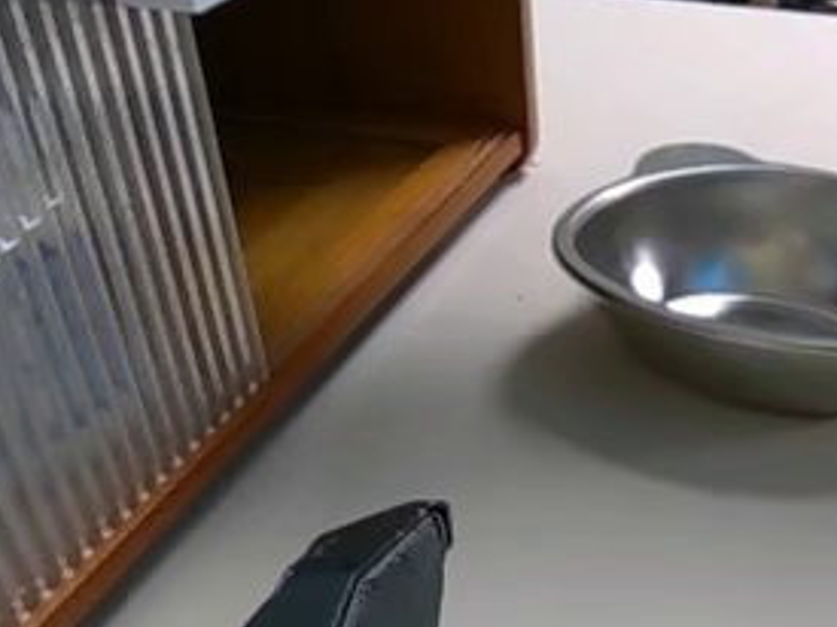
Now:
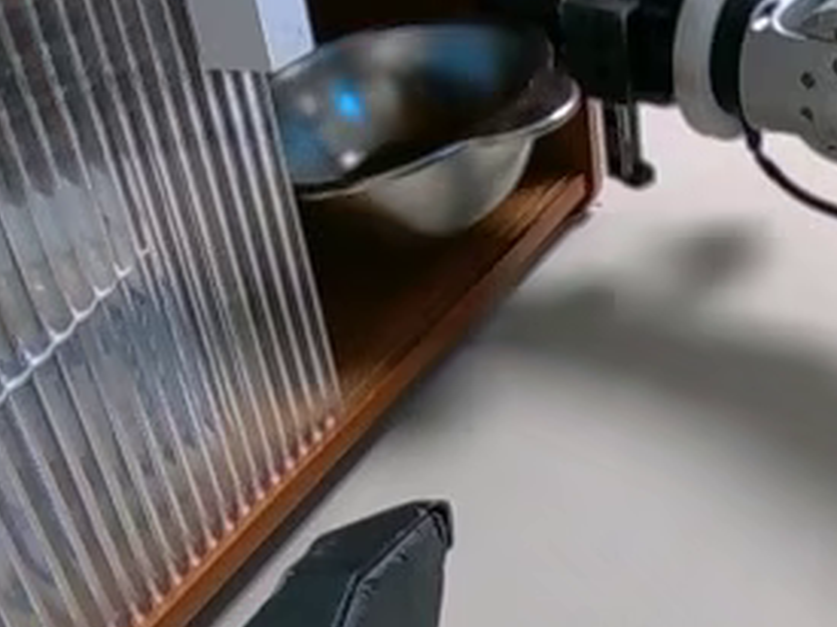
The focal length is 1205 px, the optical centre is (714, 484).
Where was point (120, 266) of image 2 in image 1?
[27, 217]
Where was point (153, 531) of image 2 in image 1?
[62, 500]
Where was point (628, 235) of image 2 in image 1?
[565, 197]
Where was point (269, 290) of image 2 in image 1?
[190, 246]
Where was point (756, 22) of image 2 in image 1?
moved
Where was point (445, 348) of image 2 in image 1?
[374, 310]
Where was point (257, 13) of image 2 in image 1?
out of view
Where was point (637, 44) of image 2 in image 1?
moved
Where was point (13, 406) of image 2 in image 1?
out of view
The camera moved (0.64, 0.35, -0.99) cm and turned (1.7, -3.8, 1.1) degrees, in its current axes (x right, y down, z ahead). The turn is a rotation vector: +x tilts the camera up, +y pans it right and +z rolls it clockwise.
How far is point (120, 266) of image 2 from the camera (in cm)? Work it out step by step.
Same point in image 1: (27, 217)
Lens distortion: too large to triangulate
Estimated depth: about 27.4 cm
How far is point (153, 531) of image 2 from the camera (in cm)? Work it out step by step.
Same point in image 1: (62, 500)
Lens distortion: too large to triangulate
Estimated depth: about 29.7 cm
